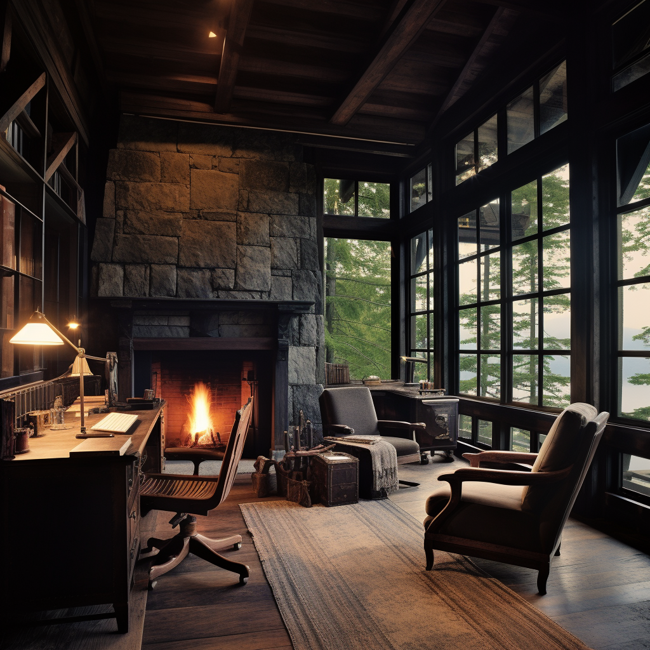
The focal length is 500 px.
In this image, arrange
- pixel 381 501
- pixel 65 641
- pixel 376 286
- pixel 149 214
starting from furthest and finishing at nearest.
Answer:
pixel 376 286, pixel 149 214, pixel 381 501, pixel 65 641

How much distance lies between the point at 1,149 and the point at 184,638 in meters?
2.67

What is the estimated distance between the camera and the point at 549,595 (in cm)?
261

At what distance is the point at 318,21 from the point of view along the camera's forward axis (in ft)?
13.8

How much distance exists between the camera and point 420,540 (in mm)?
3359

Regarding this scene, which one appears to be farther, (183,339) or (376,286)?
(376,286)

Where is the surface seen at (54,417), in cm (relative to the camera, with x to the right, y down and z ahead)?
(-159, 54, 297)

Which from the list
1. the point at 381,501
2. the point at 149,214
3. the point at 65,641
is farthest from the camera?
the point at 149,214

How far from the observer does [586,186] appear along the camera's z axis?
374cm

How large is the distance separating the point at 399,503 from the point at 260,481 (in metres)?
1.19

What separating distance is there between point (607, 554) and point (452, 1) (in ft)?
14.2

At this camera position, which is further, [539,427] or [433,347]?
[433,347]

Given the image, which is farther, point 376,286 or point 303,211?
point 376,286

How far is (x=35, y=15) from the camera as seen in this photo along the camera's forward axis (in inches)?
124

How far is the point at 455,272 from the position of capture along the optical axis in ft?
19.0

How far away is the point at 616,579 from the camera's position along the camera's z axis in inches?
110

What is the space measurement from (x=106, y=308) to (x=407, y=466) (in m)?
3.60

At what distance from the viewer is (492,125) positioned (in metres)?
5.10

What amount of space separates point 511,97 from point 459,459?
375 cm

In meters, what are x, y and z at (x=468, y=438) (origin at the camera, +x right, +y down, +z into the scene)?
(1.57, 1.25, 5.52)

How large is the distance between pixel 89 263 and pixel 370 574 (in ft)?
13.5

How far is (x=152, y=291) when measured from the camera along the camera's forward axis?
5262 millimetres

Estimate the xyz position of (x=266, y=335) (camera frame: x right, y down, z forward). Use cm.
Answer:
(-66, 12, 569)
